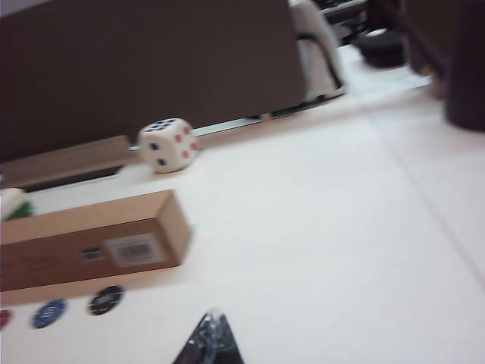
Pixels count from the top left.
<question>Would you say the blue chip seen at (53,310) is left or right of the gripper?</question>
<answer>Left.</answer>
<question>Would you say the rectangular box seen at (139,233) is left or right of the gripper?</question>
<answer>Left.</answer>
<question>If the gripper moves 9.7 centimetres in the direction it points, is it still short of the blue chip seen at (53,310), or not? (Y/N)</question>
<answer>Y.</answer>
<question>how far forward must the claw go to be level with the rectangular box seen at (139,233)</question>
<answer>0.227 metres.</answer>
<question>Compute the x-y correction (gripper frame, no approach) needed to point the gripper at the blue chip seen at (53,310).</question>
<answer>0.208 metres left / 0.239 metres down.</answer>
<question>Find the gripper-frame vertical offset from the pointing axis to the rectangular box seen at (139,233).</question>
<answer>0.164 metres down.</answer>
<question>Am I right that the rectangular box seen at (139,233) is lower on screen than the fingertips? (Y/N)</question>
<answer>N.</answer>
